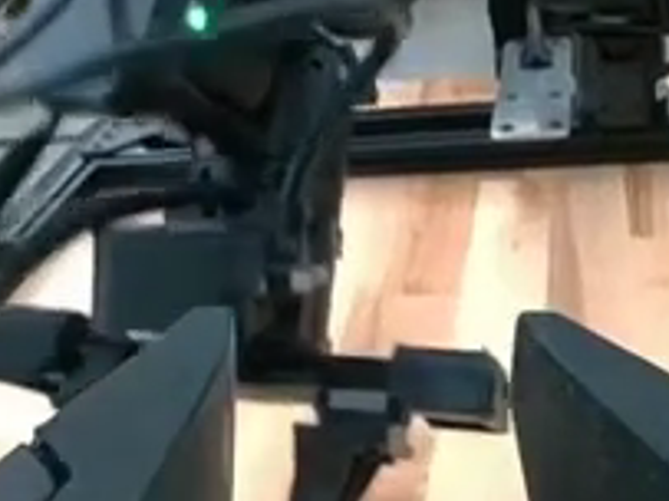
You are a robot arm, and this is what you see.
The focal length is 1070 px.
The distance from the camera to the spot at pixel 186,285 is 34 cm.
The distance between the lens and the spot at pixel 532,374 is 10 cm.
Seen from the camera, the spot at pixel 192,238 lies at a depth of 35 cm.
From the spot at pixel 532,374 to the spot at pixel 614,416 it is 2 cm.
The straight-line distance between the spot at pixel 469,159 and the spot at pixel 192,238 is 64 cm.
